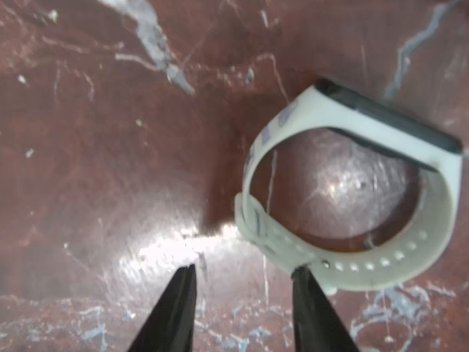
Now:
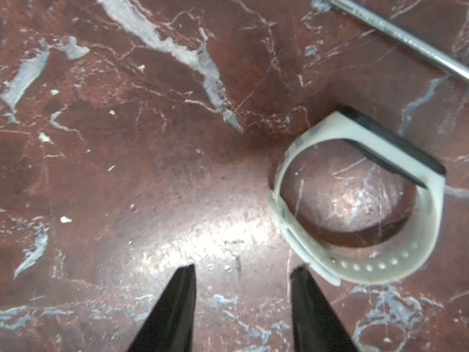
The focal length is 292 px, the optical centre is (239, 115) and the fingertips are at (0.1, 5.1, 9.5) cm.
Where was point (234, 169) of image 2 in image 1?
[188, 143]
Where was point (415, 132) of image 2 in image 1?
[416, 79]
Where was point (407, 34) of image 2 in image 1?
out of view
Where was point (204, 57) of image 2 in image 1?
out of view
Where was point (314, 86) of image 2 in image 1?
[282, 25]
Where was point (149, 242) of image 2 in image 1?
[89, 243]
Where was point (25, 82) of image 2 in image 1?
out of view
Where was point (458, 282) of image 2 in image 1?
out of view
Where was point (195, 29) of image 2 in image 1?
out of view
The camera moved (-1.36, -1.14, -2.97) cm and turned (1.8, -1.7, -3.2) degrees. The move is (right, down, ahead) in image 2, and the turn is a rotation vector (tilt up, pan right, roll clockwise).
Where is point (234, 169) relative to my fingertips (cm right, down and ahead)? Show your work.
In image 1: (188, 143)
Lens distortion: small
Corrected for the turn = (188, 143) rotated by (-1.8, 1.7, 3.2) degrees = (195, 149)
Parallax in x = 195 - 234 = -39 px
Pixels from centre = 195 - 239 = -44 px
Depth = (focal length * move right - pixels from centre * move ahead) / parallax = (292 * (-1.36) - (-44) * (-2.97)) / (-39) = (-397.12 - 130.68) / (-39) = -527.8 / (-39) = 13.5 cm
Right of the camera ≈ -0.2 cm
Down from the camera ≈ 2.3 cm
Offset = (right, down, depth) - fingertips = (-0.2, 2.3, 13.5) - (0.1, 5.1, 9.5) = (-0.3, -2.8, 4.0) cm
Between the fingers? no
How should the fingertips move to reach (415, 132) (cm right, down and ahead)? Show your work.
In image 1: (416, 79)
Lens distortion: small
Corrected for the turn = (416, 79) rotated by (-1.8, 1.7, 3.2) degrees = (429, 98)
Parallax in y = 98 - 132 = -34 px
Pixels from centre = 98 - 115 = -17 px
Depth = (focal length * move down - pixels from centre * move ahead) / parallax = (292 * (-1.14) - (-17) * (-2.97)) / (-34) = (-332.88 - 50.49) / (-34) = -383.37 / (-34) = 11.3 cm
Right of the camera = (x - centre x) * depth / focal length = (415 - 239) * 11.3 / 292 = 6.8 cm
Down from the camera = (y - centre y) * depth / focal length = (132 - 115) * 11.3 / 292 = 0.7 cm
Offset = (right, down, depth) - fingertips = (6.8, 0.7, 11.3) - (0.1, 5.1, 9.5) = (6.7, -4.4, 1.8) cm
Between the fingers? no
